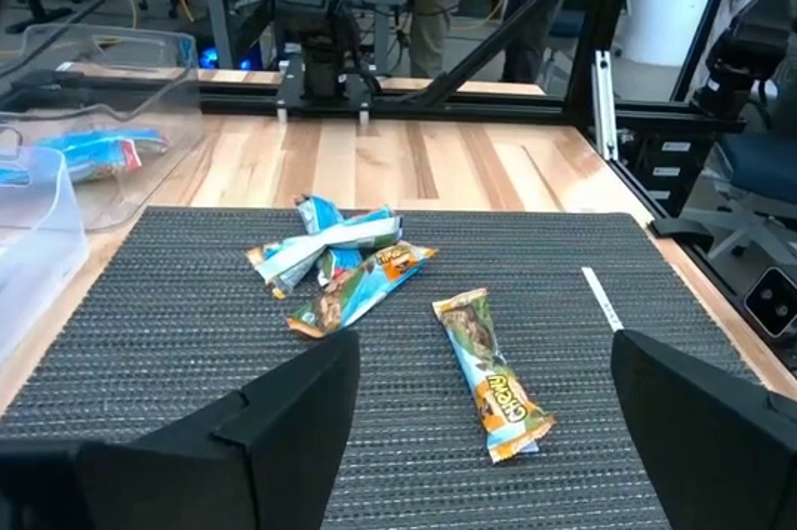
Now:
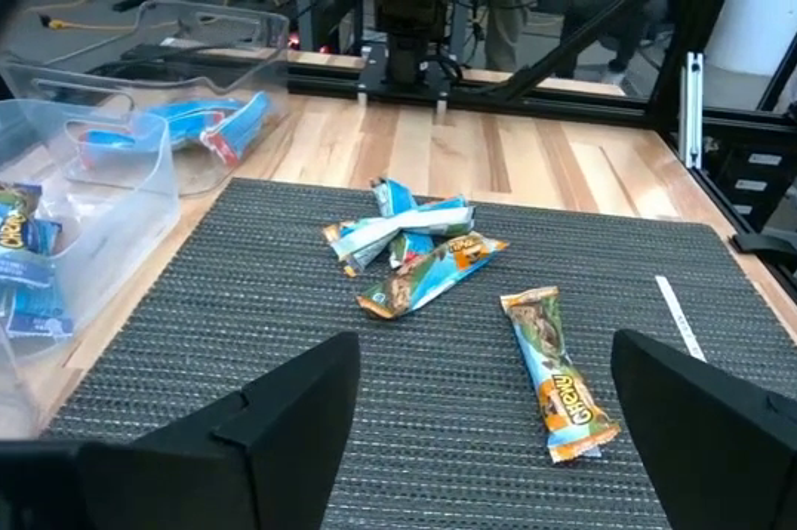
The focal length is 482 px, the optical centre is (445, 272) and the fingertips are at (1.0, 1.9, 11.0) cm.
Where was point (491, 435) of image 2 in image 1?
[431, 444]
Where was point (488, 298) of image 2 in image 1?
[421, 306]
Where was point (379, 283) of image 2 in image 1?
[309, 302]
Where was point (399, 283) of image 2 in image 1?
[328, 301]
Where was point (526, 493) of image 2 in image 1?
[469, 497]
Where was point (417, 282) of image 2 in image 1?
[346, 297]
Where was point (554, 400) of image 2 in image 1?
[489, 401]
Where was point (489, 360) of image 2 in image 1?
[425, 368]
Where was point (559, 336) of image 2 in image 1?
[491, 337]
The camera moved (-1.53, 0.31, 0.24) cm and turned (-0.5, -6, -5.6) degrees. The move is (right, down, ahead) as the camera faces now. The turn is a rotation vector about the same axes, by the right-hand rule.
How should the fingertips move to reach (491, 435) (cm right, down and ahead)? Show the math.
Match in image 1: (431, 444)
Lens distortion: small
With the camera's turn undone = (431, 444) rotated by (0.5, 6, 5.6) degrees = (465, 440)
Disparity in x = 465 - 491 = -26 px
Pixels from centre = 465 - 445 = 20 px
Depth = (focal length * move right - pixels from centre * move ahead) / disparity = (482 * (-1.53) - 20 * 0.24) / (-26) = (-737.46 - 4.8) / (-26) = -742.26 / (-26) = 28.5 cm
Right of the camera ~ 2.7 cm
Down from the camera ~ 9.8 cm
Offset = (right, down, depth) - fingertips = (2.7, 9.8, 28.5) - (1.0, 1.9, 11.0) = (1.7, 7.9, 17.5) cm
Is that point where the fingertips would close? no
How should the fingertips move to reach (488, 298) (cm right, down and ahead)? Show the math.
Match in image 1: (421, 306)
Lens distortion: small
With the camera's turn undone = (421, 306) rotated by (0.5, 6, 5.6) degrees = (468, 302)
Disparity in x = 468 - 488 = -20 px
Pixels from centre = 468 - 445 = 23 px
Depth = (focal length * move right - pixels from centre * move ahead) / disparity = (482 * (-1.53) - 23 * 0.24) / (-20) = (-737.46 - 5.52) / (-20) = -742.98 / (-20) = 37.1 cm
Right of the camera = (x - centre x) * depth / focal length = (488 - 445) * 37.1 / 482 = 3.3 cm
Down from the camera = (y - centre y) * depth / focal length = (298 - 272) * 37.1 / 482 = 2.0 cm
Offset = (right, down, depth) - fingertips = (3.3, 2.0, 37.1) - (1.0, 1.9, 11.0) = (2.3, 0.1, 26.1) cm
Is that point where the fingertips would close? no
